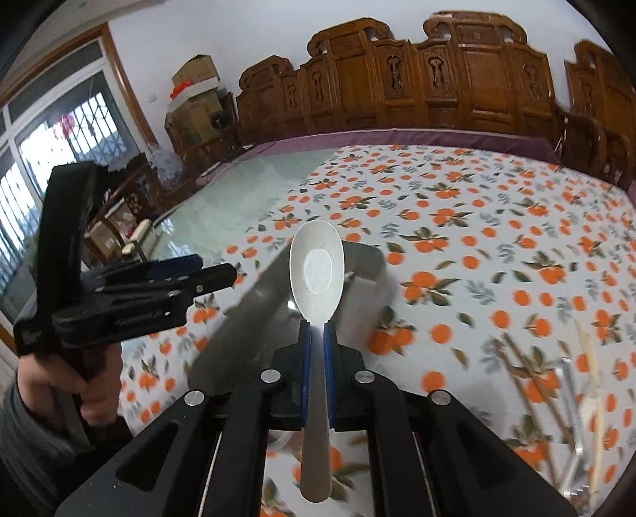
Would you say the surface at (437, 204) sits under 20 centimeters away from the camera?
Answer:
No
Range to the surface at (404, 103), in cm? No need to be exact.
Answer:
Around 97 centimeters.
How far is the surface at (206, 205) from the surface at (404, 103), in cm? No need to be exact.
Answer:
Roughly 104 centimeters in a straight line.
